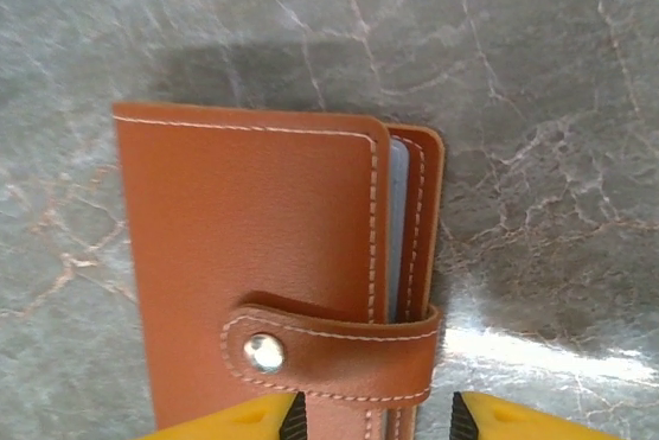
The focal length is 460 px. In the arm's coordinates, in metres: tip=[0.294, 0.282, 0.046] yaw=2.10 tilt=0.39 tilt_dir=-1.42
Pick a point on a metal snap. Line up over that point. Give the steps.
Metal snap: at (262, 349)
Where the gripper would land: (394, 385)
Error right in the image ≈ -0.029 m
Error up in the image ≈ 0.006 m
Image right, in the arm's axes = (cos(yaw), sin(yaw)) = (cos(2.10), sin(2.10)) = (-0.505, 0.863)
Image up, in the arm's axes = (-sin(yaw), cos(yaw)) = (-0.863, -0.505)
Move = error right * image right + error up * image up = -0.029 * (-0.505, 0.863) + 0.006 * (-0.863, -0.505) = (0.009, -0.028) m
Goal = tip + move = (0.294, 0.282) + (0.009, -0.028) = (0.303, 0.254) m
Length of the move = sqrt(0.009^2 + (-0.028)^2) = 0.029 m
Already lined up (within 0.02 m)? 0.029 >= 0.02, so no
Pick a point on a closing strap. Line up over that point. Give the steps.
Closing strap: at (370, 365)
Where the gripper would land: (394, 385)
Error right in the image ≈ -0.005 m
Error up in the image ≈ 0.004 m
Image right, in the arm's axes = (cos(yaw), sin(yaw)) = (cos(2.10), sin(2.10)) = (-0.505, 0.863)
Image up, in the arm's axes = (-sin(yaw), cos(yaw)) = (-0.863, -0.505)
Move = error right * image right + error up * image up = -0.005 * (-0.505, 0.863) + 0.004 * (-0.863, -0.505) = (-0.001, -0.006) m
Goal = tip + move = (0.294, 0.282) + (-0.001, -0.006) = (0.293, 0.276) m
Length of the move = sqrt((-0.001)^2 + (-0.006)^2) = 0.006 m
Already lined up (within 0.02 m)? 0.006 < 0.02, so yes
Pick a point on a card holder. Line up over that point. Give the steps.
Card holder: at (257, 209)
Where the gripper would land: (394, 385)
Error right in the image ≈ -0.030 m
Error up in the image ≈ 0.037 m
Image right, in the arm's axes = (cos(yaw), sin(yaw)) = (cos(2.10), sin(2.10)) = (-0.505, 0.863)
Image up, in the arm's axes = (-sin(yaw), cos(yaw)) = (-0.863, -0.505)
Move = error right * image right + error up * image up = -0.030 * (-0.505, 0.863) + 0.037 * (-0.863, -0.505) = (-0.017, -0.045) m
Goal = tip + move = (0.294, 0.282) + (-0.017, -0.045) = (0.277, 0.237) m
Length of the move = sqrt((-0.017)^2 + (-0.045)^2) = 0.048 m
Already lined up (within 0.02 m)? 0.048 >= 0.02, so no
